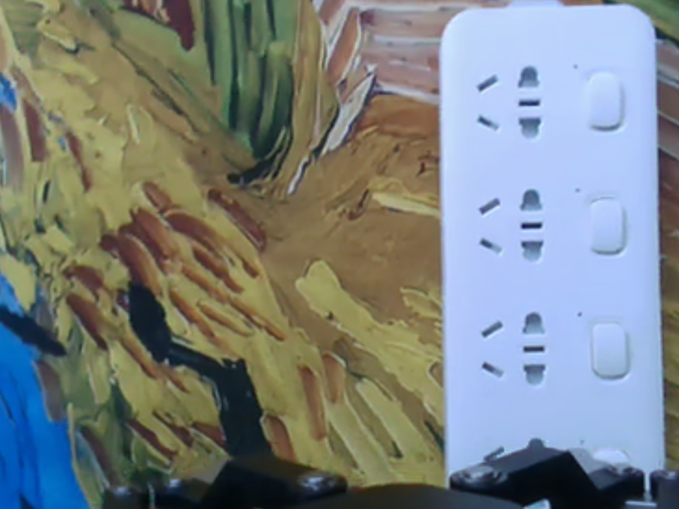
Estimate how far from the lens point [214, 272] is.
31.8cm
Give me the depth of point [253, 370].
31.7cm
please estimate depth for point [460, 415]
28.6cm
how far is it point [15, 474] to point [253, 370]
9.5cm
